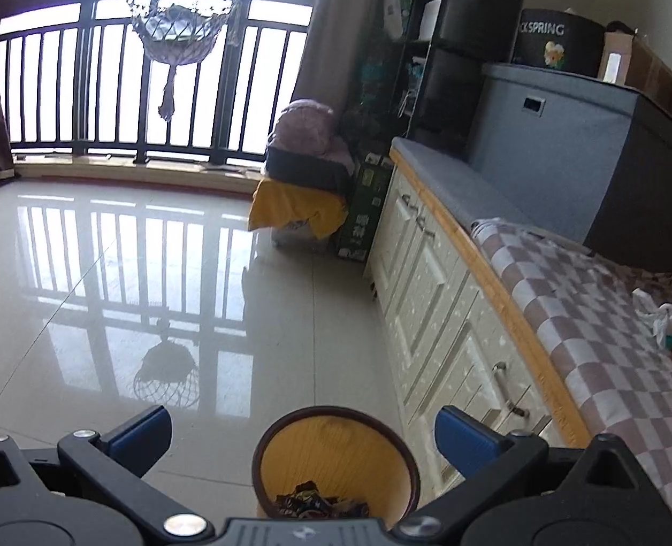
Please report the distance between the lens and the surface at (x=414, y=318).
[1] 0.3 metres
[2] 0.5 metres
[3] 1.7 metres
[4] 1.0 metres
=> 4
Compare the depth of the surface at (x=633, y=193) and the surface at (x=77, y=67). Which is farther?
[1] the surface at (x=633, y=193)
[2] the surface at (x=77, y=67)
=> 2
I need the depth offset of the surface at (x=289, y=171) relative to the surface at (x=13, y=335), please.
[1] 1.1 metres
[2] 0.6 metres
=> 2
I need to know if the surface at (x=71, y=113) is closer than 0.85 metres to the camera.
[1] Yes
[2] No
=> 2
